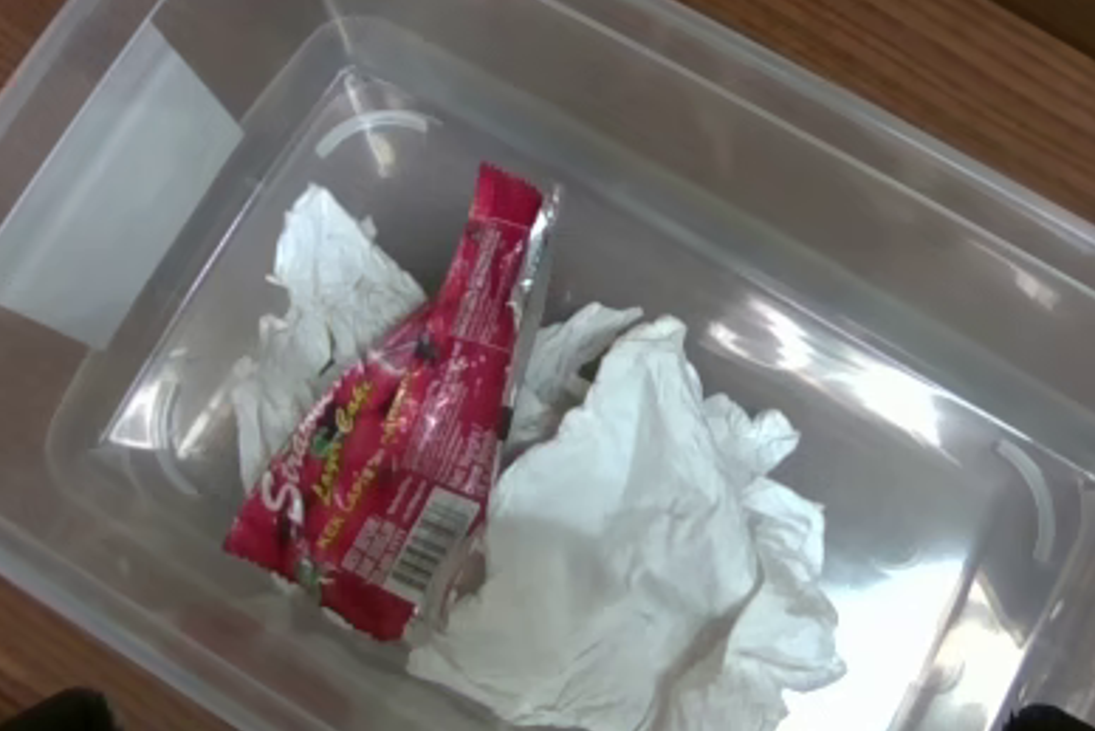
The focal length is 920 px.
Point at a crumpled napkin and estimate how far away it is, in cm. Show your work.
Pixel: (633, 557)
Endpoints: (546, 727), (793, 429)
Span in the image = √((793 - 546)² + (727 - 429)²) = 387 px
Real span ≈ 11.5 cm
Depth = focal length × real span / span in the image = 920 × 11.5 / 387 = 27.3 cm
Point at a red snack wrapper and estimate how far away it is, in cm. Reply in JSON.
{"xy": [396, 430], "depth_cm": 26.7}
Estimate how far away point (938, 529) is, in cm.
29.3
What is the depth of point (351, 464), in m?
0.267
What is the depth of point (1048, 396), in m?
0.283
